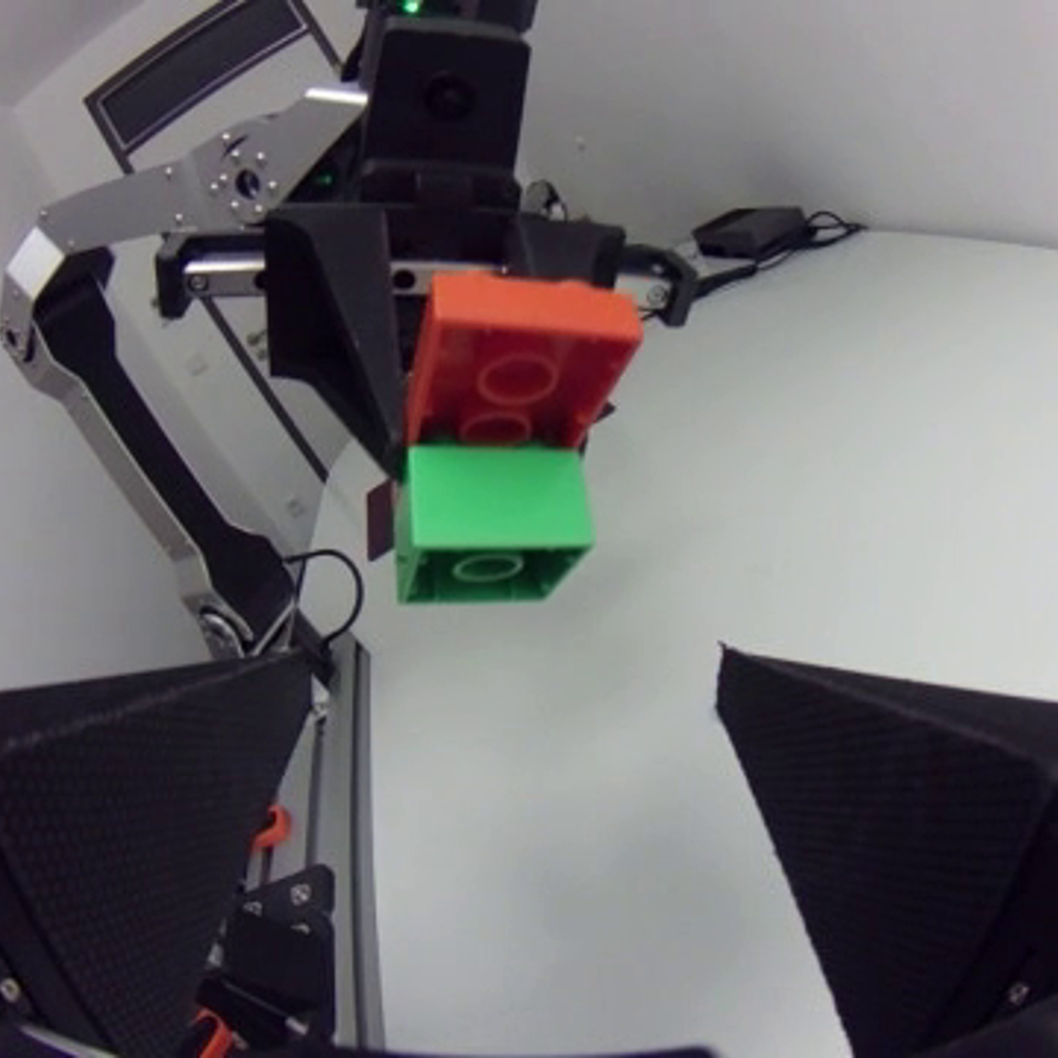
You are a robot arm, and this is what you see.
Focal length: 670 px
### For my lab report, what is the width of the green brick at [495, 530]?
0.032 metres

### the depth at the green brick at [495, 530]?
0.108 metres

